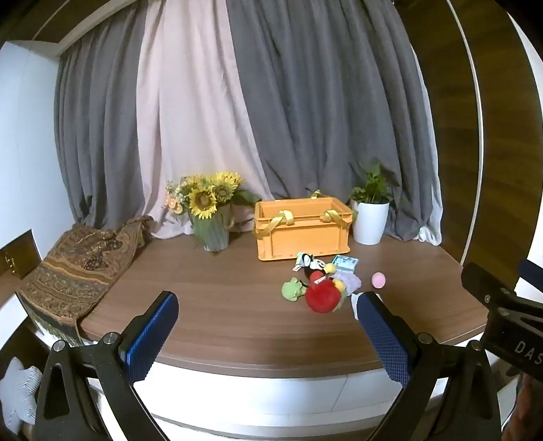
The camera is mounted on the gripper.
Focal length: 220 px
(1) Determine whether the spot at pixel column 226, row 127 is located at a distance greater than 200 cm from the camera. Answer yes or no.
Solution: no
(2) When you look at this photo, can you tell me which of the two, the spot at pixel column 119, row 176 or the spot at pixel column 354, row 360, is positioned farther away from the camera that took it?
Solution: spot at pixel column 119, row 176
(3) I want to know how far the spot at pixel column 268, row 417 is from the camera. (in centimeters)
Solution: 39.1
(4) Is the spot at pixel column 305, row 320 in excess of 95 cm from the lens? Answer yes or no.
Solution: no
